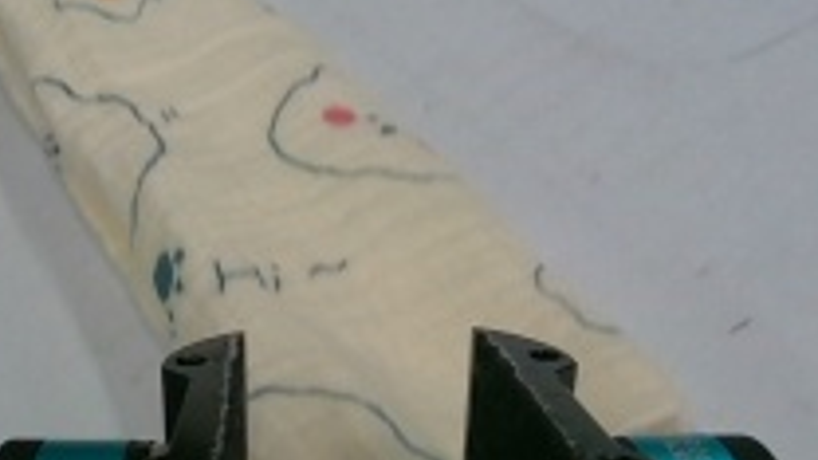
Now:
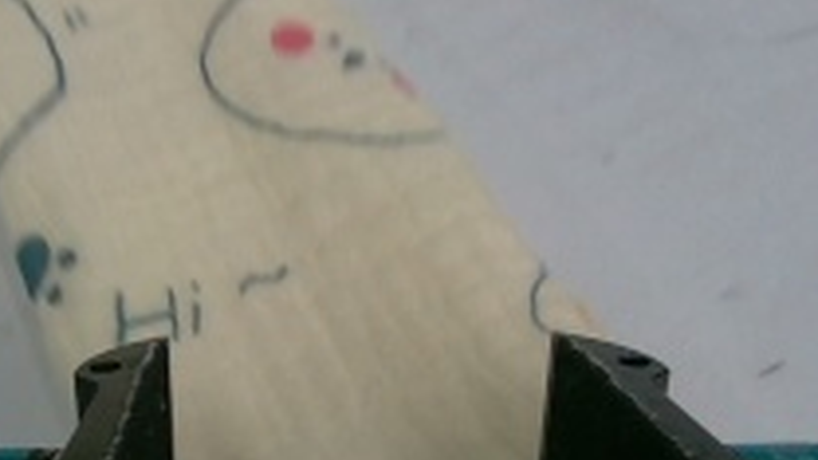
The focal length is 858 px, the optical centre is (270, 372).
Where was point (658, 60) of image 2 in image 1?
[636, 93]
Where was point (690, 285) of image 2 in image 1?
[668, 269]
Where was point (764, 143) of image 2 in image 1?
[730, 145]
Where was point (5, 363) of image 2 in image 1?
[137, 401]
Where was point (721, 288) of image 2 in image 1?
[695, 268]
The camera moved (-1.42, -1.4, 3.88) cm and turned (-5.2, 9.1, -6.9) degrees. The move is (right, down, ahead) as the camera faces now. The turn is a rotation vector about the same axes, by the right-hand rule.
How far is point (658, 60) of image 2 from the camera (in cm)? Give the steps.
Match in image 1: (636, 93)
Lens distortion: small
With the camera's turn undone = (636, 93) rotated by (5.2, -9.1, 6.9) degrees = (527, 60)
Parallax in x = 527 − 658 = -131 px
Pixels from centre = 527 − 270 = 257 px
Depth = (focal length × move right − pixels from centre × move ahead) / parallax = (858 × (-1.42) − 257 × 3.88) / (-131) = (-1218.36 − 997.16) / (-131) = -2215.52 / (-131) = 16.9 cm
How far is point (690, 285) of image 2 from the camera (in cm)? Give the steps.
Match in image 1: (668, 269)
Lens distortion: small
With the camera's turn undone = (668, 269) rotated by (5.2, -9.1, 6.9) degrees = (530, 236)
Parallax in x = 530 − 690 = -160 px
Pixels from centre = 530 − 270 = 260 px
Depth = (focal length × move right − pixels from centre × move ahead) / parallax = (858 × (-1.42) − 260 × 3.88) / (-160) = (-1218.36 − 1008.8) / (-160) = -2227.16 / (-160) = 13.9 cm
